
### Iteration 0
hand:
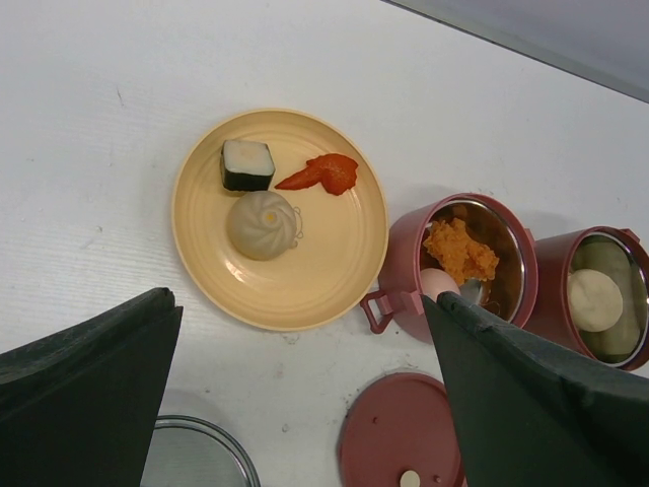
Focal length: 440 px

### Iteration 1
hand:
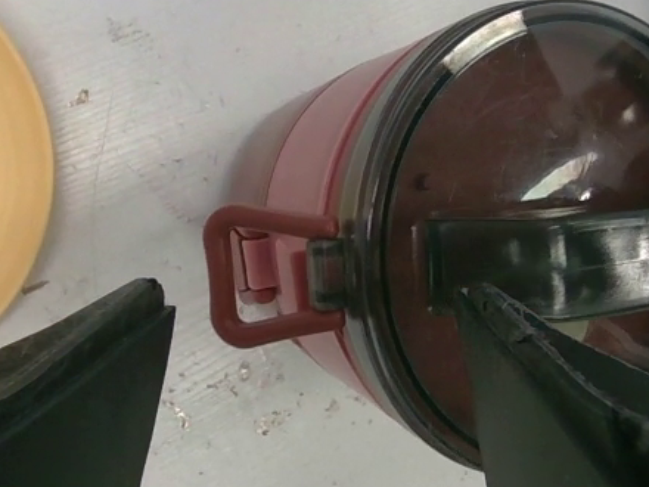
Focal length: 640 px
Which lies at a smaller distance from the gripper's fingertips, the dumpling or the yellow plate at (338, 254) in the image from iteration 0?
dumpling
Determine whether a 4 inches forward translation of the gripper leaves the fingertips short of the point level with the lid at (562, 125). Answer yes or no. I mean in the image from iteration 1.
no
